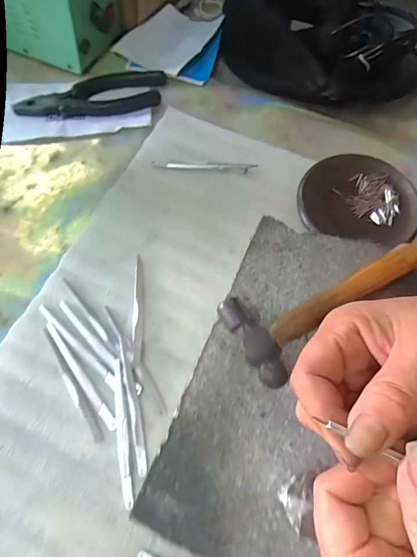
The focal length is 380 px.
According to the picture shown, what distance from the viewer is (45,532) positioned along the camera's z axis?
0.857 ft

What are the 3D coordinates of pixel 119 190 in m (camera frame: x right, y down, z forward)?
(-0.088, -0.087, 0.375)

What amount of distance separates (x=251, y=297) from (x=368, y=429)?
0.133 meters

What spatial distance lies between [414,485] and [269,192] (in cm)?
28.3

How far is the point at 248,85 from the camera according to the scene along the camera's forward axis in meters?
0.468

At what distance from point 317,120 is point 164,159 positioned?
186 mm

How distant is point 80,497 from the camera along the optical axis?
26.9 centimetres

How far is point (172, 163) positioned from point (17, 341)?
22.5cm

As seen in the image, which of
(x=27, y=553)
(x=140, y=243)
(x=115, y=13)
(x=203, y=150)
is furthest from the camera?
(x=115, y=13)

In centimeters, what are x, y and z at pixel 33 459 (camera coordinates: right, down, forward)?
(-12.7, 13.2, 27.7)

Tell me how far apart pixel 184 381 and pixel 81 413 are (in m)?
0.083

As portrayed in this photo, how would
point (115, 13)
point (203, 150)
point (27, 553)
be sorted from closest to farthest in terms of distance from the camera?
point (27, 553) → point (203, 150) → point (115, 13)

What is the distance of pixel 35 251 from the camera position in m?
0.358

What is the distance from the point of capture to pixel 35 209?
1.234 feet

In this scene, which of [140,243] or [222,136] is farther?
[222,136]

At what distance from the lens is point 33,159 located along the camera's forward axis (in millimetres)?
396

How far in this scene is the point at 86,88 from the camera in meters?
0.428

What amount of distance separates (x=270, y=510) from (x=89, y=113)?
0.412m

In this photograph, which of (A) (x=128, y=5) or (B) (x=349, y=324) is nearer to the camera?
(B) (x=349, y=324)

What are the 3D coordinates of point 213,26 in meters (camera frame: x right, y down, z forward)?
(0.006, -0.323, 0.488)

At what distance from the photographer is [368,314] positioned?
19.5cm

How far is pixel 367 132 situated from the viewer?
1.415 ft

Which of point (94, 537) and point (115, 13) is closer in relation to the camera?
point (94, 537)
